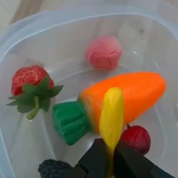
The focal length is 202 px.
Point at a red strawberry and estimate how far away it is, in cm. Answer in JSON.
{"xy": [28, 81], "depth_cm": 14.4}
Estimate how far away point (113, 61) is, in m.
0.179
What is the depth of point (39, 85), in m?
0.145
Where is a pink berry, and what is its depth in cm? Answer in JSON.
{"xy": [103, 51], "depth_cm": 17.3}
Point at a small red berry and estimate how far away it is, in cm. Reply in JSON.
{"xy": [136, 138], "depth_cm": 16.5}
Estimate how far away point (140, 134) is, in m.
0.168
